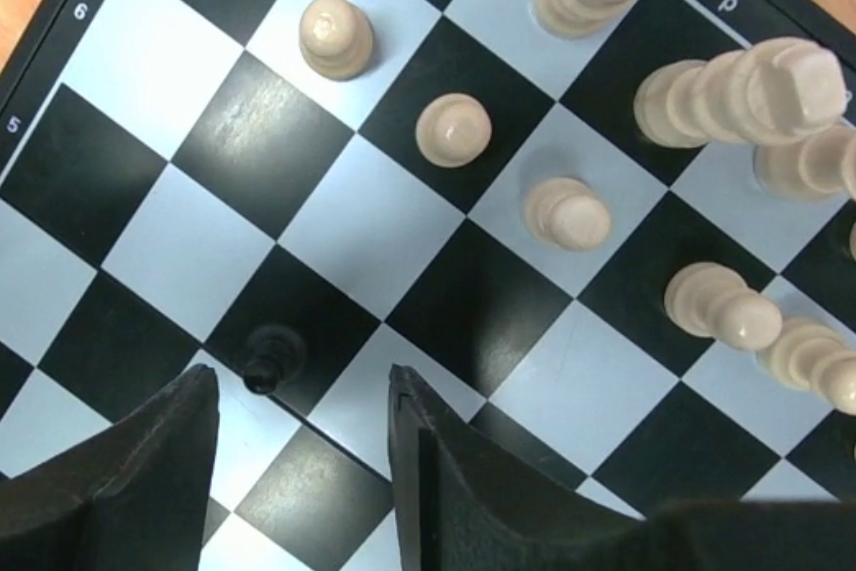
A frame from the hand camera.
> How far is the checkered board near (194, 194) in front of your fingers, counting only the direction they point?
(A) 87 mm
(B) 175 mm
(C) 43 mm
(C) 43 mm
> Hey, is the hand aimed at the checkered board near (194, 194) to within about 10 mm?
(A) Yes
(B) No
(B) No
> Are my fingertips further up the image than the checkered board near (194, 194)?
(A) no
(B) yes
(A) no
